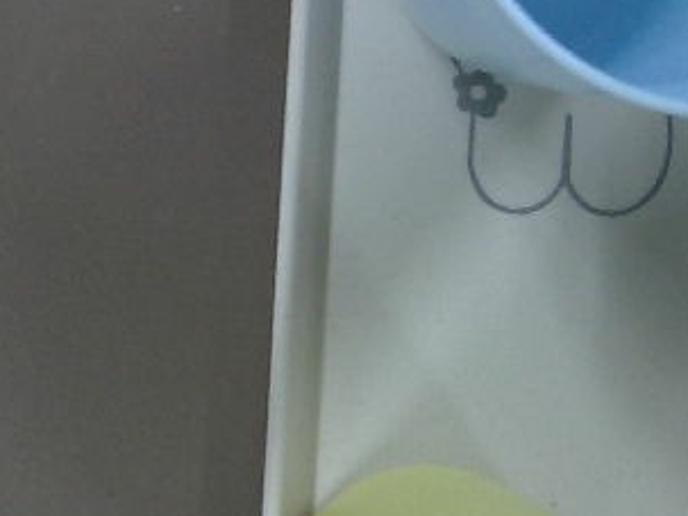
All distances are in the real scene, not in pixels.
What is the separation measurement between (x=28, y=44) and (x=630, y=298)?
133 mm

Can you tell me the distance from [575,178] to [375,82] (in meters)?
0.045

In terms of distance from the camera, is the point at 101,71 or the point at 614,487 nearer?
the point at 101,71

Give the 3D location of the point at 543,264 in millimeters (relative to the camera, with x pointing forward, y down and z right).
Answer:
(223, 1, 40)

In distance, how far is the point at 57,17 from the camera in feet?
0.664

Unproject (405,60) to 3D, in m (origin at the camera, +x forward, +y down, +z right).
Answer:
(0.214, -0.040, 0.012)

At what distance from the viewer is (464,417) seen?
22.4 cm

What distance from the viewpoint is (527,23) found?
131 mm

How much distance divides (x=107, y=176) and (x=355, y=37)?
57mm

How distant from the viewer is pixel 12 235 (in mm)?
206

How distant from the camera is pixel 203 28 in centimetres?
20.7

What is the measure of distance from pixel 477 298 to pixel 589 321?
0.077ft

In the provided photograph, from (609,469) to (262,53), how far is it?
0.111 metres

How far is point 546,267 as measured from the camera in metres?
0.223

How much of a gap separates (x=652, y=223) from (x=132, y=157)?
10.7cm

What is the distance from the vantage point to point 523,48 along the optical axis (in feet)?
0.465

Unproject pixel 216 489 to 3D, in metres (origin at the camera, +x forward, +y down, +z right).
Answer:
(0.218, 0.047, -0.026)

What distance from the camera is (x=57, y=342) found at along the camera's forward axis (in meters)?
0.210

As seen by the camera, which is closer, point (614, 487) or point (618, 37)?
point (618, 37)

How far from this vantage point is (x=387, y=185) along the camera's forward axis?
0.708ft
